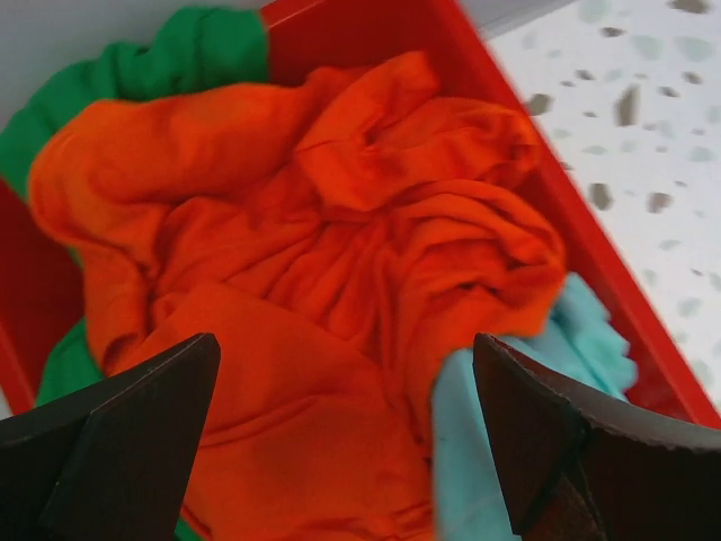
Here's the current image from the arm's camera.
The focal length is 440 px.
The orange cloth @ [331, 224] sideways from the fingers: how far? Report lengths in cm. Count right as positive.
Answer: -1.1
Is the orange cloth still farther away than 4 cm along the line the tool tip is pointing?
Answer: yes
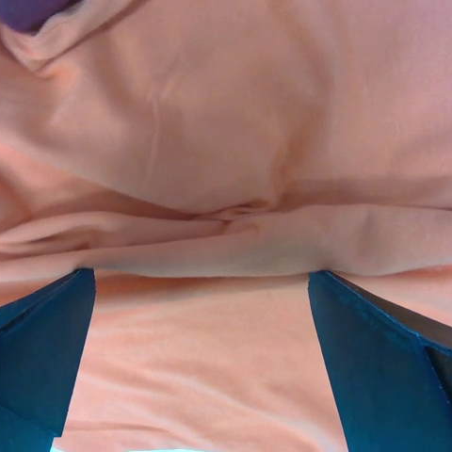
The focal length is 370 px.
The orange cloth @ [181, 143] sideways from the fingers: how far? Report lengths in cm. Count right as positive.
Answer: -0.7
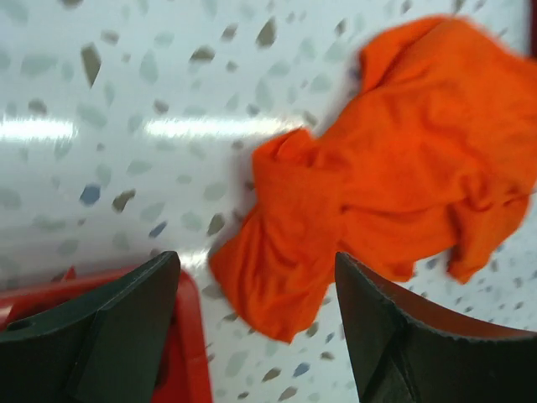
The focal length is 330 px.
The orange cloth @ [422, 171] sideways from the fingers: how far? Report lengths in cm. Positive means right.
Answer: 16.1
